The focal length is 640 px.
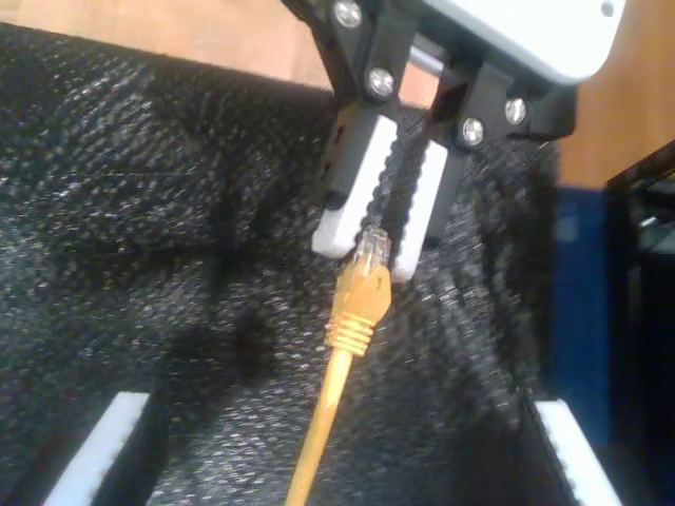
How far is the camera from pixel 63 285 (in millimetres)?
474

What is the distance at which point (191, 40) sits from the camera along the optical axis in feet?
2.12

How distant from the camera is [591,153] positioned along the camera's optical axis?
0.62 m

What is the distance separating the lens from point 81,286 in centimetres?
47.7

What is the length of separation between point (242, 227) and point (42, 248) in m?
0.15

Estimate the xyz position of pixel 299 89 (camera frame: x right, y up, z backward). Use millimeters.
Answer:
(-40, 140, -556)

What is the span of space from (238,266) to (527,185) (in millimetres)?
275

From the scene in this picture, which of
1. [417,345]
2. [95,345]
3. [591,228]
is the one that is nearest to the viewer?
[95,345]

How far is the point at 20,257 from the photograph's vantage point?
0.47 metres

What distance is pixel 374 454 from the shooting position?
0.50 meters

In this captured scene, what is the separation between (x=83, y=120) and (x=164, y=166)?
69mm

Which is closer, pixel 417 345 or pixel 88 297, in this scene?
pixel 88 297

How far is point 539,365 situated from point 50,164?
0.43 metres

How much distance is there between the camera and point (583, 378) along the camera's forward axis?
22.33 inches

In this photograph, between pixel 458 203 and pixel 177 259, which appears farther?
pixel 458 203

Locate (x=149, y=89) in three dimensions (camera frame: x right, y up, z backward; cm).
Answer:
(-15.9, 13.2, -52.5)

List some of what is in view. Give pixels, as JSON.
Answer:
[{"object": "clear plug", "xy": [370, 244]}, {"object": "cable", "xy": [344, 348]}]

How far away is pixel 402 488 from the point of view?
19.84 inches
